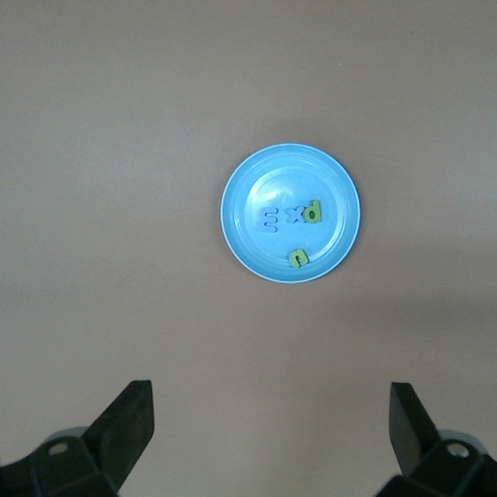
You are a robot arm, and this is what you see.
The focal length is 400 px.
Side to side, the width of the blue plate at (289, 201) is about 19.8 cm.
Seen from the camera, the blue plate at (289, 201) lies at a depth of 58.8 cm.
